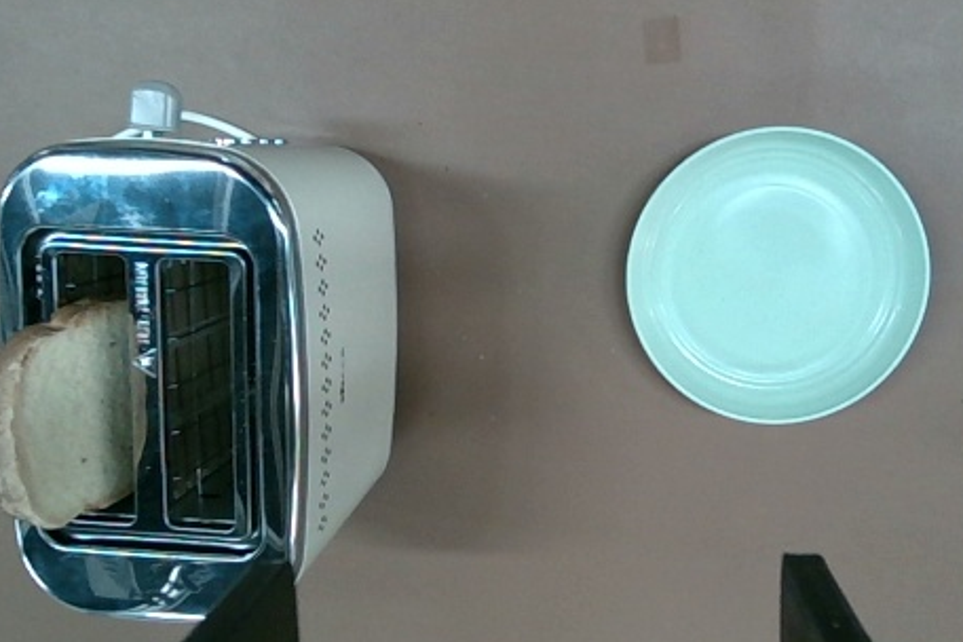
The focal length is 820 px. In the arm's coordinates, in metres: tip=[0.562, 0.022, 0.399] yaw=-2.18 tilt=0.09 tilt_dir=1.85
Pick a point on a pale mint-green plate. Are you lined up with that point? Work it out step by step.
Pale mint-green plate: at (780, 267)
Spot straight below the gripper: (615, 263)
Error right in the picture ≈ 0.112 m
Error up in the picture ≈ -0.002 m
Picture right, in the arm's axes = (cos(yaw), sin(yaw)) = (cos(-2.18), sin(-2.18)) = (-0.572, -0.820)
Picture up, in the arm's axes = (-sin(yaw), cos(yaw)) = (0.820, -0.572)
Move = error right * picture right + error up * picture up = 0.112 * (-0.572, -0.820) + (-0.002) * (0.820, -0.572) = (-0.066, -0.091) m
New position = tip + move = (0.562, 0.022) + (-0.066, -0.091) = (0.496, -0.069) m
Length of the move = sqrt((-0.066)^2 + (-0.091)^2) = 0.112 m
Lined up (within 0.02 m)? 0.112 >= 0.02, so no
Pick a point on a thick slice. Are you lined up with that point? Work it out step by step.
Thick slice: at (62, 395)
Spot straight below the gripper: (615, 263)
Error right in the picture ≈ -0.253 m
Error up in the picture ≈ -0.029 m
Picture right, in the arm's axes = (cos(yaw), sin(yaw)) = (cos(-2.18), sin(-2.18)) = (-0.572, -0.820)
Picture up, in the arm's axes = (-sin(yaw), cos(yaw)) = (0.820, -0.572)
Move = error right * picture right + error up * picture up = -0.253 * (-0.572, -0.820) + (-0.029) * (0.820, -0.572) = (0.121, 0.224) m
New position = tip + move = (0.562, 0.022) + (0.121, 0.224) = (0.683, 0.246) m
Length of the move = sqrt(0.121^2 + 0.224^2) = 0.255 m
Lined up (within 0.02 m)? 0.255 >= 0.02, so no
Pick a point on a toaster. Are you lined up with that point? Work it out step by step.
Toaster: at (243, 246)
Spot straight below the gripper: (615, 263)
Error right in the picture ≈ -0.169 m
Error up in the picture ≈ 0.038 m
Picture right, in the arm's axes = (cos(yaw), sin(yaw)) = (cos(-2.18), sin(-2.18)) = (-0.572, -0.820)
Picture up, in the arm's axes = (-sin(yaw), cos(yaw)) = (0.820, -0.572)
Move = error right * picture right + error up * picture up = -0.169 * (-0.572, -0.820) + 0.038 * (0.820, -0.572) = (0.128, 0.117) m
New position = tip + move = (0.562, 0.022) + (0.128, 0.117) = (0.690, 0.139) m
Length of the move = sqrt(0.128^2 + 0.117^2) = 0.173 m
Lined up (within 0.02 m)? 0.173 >= 0.02, so no
